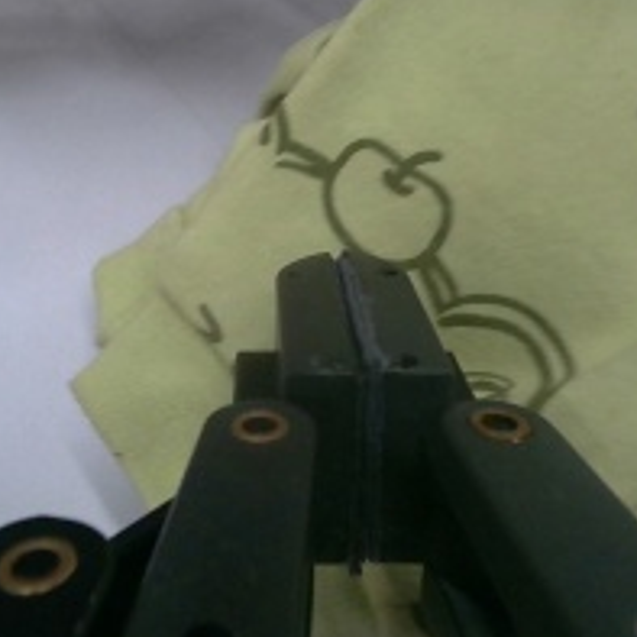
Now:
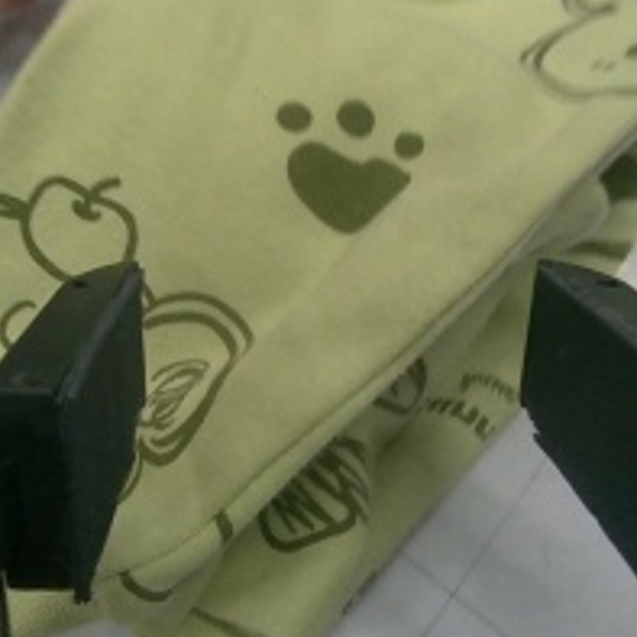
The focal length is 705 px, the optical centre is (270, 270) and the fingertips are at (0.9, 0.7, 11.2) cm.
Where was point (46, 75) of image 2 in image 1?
[376, 22]
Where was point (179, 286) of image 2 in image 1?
[492, 287]
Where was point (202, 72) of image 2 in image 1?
[557, 50]
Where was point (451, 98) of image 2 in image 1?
out of view
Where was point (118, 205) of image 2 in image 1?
[435, 182]
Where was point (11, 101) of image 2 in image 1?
[333, 46]
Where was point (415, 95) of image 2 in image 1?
out of view
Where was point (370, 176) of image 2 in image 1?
out of view
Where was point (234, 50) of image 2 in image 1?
[599, 30]
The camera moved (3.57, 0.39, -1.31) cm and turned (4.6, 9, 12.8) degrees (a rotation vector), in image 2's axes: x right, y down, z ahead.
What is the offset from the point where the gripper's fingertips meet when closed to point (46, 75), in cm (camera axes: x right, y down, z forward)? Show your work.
Same point in image 1: (376, 22)
Lens distortion: small
Corrected for the turn = (376, 22) rotated by (-4.6, -9, -12.8) degrees = (215, 80)
Parallax in x = 215 - 46 = 169 px
Pixels from centre = 215 - 270 = -55 px
Depth = (focal length * move right - pixels from centre * move ahead) / parallax = (705 * 3.57 - (-55) * (-1.31)) / 169 = (2516.85 - 72.05) / 169 = 2444.8 / 169 = 14.5 cm
Right of the camera = (x - centre x) * depth / focal length = (46 - 270) * 14.5 / 705 = -4.6 cm
Down from the camera = (y - centre y) * depth / focal length = (75 - 270) * 14.5 / 705 = -4.0 cm
Offset = (right, down, depth) - fingertips = (-4.6, -4.0, 14.5) - (0.9, 0.7, 11.2) = (-5.5, -4.7, 3.3) cm
Is that point where the fingertips would close? no
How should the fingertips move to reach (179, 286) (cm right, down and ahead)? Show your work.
Same point in image 1: (492, 287)
Lens distortion: small
Corrected for the turn = (492, 287) rotated by (-4.6, -9, -12.8) degrees = (381, 306)
Parallax in x = 381 - 179 = 202 px
Pixels from centre = 381 - 270 = 111 px
Depth = (focal length * move right - pixels from centre * move ahead) / parallax = (705 * 3.57 - 111 * (-1.31)) / 202 = (2516.85 - (-145.41)) / 202 = 2662.26 / 202 = 13.2 cm
Right of the camera = (x - centre x) * depth / focal length = (179 - 270) * 13.2 / 705 = -1.7 cm
Down from the camera = (y - centre y) * depth / focal length = (286 - 270) * 13.2 / 705 = 0.3 cm
Offset = (right, down, depth) - fingertips = (-1.7, 0.3, 13.2) - (0.9, 0.7, 11.2) = (-2.6, -0.4, 2.0) cm
Is that point where the fingertips would close? no
